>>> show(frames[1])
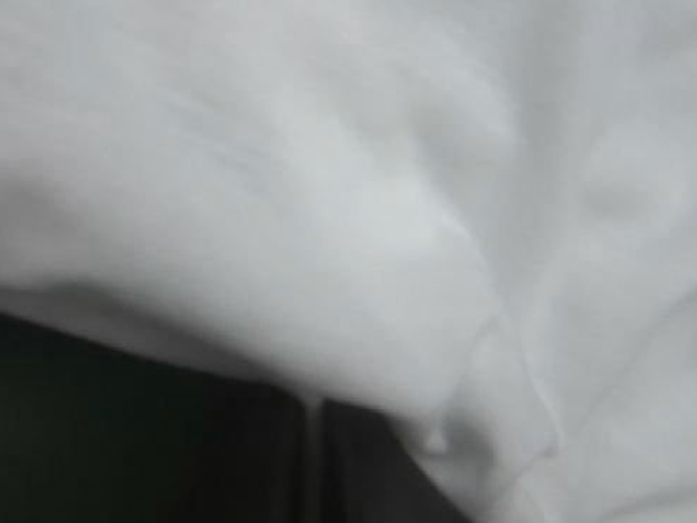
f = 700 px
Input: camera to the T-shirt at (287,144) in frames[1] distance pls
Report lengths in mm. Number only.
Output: 92
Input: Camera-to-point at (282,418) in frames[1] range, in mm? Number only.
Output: 98
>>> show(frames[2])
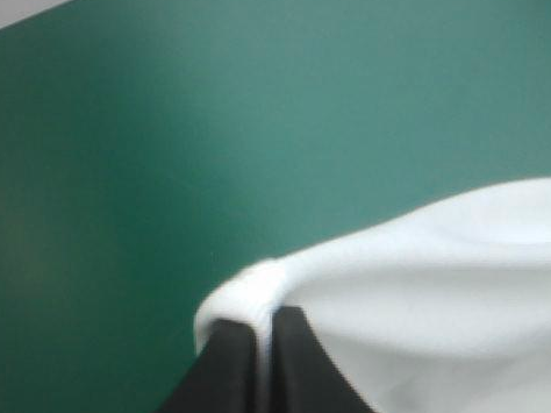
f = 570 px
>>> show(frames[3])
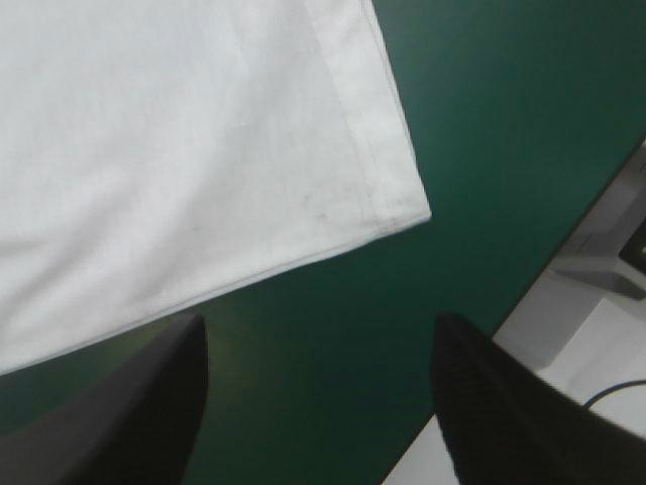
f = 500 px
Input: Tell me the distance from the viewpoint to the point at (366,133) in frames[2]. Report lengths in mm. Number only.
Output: 464
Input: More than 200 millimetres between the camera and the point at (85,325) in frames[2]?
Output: Yes
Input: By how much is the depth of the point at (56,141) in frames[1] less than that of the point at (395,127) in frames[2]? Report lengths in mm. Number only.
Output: 379
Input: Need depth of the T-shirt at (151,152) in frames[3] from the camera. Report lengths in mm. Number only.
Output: 195
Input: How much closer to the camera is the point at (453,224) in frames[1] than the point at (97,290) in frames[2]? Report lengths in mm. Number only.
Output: 339
